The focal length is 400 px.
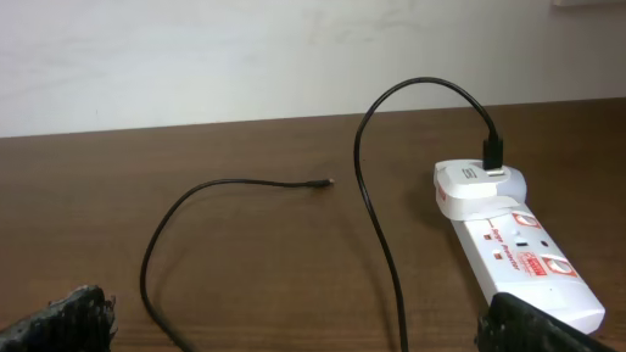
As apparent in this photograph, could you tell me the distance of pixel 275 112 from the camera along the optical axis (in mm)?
621

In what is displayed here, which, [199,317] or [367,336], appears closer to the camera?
[367,336]

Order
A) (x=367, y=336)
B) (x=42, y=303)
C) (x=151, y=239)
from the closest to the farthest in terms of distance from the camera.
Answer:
(x=367, y=336)
(x=42, y=303)
(x=151, y=239)

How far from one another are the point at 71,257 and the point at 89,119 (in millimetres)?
331

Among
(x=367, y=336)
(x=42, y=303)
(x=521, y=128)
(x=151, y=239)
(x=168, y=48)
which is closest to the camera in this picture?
(x=367, y=336)

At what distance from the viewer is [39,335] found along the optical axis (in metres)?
0.070

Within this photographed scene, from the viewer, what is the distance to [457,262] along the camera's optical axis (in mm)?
339

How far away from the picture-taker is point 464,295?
31.0 centimetres

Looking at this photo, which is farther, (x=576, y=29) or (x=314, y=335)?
(x=576, y=29)

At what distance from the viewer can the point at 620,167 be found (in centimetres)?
43.9

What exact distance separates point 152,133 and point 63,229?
0.778 ft

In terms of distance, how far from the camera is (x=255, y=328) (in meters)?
0.295

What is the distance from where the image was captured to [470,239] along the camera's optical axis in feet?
1.078

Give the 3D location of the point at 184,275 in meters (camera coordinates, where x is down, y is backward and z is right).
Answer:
(0.088, -0.346, -0.113)

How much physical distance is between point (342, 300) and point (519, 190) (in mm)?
176

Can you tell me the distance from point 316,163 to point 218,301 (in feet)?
0.743

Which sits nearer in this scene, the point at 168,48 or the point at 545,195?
the point at 545,195

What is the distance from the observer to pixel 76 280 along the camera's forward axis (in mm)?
348

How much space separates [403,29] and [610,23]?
0.922 ft

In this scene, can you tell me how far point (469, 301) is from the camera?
0.998 feet

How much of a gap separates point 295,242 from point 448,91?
0.373 meters

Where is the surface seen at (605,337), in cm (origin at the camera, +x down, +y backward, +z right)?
(10.8, -27.1, 19.5)

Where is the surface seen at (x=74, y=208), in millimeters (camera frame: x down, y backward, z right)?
(38, -447, -275)
